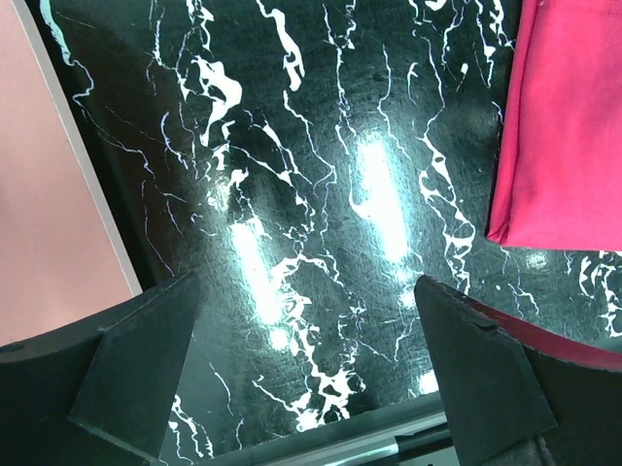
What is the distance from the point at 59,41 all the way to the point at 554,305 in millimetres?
426

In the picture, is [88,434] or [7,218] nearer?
[88,434]

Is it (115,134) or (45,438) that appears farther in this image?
(115,134)

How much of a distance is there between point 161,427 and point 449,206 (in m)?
0.249

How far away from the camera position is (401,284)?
307mm

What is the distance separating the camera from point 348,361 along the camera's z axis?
0.320 m

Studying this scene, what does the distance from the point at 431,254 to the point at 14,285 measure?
0.984ft

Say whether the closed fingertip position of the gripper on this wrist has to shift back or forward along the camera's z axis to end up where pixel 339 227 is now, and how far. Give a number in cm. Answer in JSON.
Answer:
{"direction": "forward", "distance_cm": 14.2}

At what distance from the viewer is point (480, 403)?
96mm

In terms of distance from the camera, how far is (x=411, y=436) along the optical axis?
353 mm

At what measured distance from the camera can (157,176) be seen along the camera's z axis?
270 millimetres

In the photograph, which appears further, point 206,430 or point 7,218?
point 206,430

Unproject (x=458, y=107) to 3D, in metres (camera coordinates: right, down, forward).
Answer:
(0.107, -0.095, 0.276)

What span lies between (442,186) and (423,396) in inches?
7.47

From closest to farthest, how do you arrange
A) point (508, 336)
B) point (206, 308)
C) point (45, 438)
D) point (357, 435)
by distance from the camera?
point (45, 438)
point (508, 336)
point (206, 308)
point (357, 435)

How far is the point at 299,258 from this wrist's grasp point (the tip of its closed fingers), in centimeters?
14.5

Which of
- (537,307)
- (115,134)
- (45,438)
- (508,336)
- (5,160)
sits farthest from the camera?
(537,307)

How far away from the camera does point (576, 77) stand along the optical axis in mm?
269

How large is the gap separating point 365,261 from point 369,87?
5.10 inches

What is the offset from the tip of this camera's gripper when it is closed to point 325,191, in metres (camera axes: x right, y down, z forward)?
(0.011, -0.053, 0.134)

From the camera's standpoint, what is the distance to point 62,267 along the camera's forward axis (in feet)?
0.822

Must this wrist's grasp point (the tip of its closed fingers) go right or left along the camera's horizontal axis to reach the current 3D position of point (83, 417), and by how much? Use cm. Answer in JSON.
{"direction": "left", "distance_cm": 4.4}

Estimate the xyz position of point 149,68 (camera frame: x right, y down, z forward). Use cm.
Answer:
(-11.0, -11.3, 25.3)

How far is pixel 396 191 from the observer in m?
0.288

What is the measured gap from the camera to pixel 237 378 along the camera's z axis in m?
0.315

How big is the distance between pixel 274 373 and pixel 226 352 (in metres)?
0.044

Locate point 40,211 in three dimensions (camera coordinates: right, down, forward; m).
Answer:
(-0.174, -0.016, 0.240)
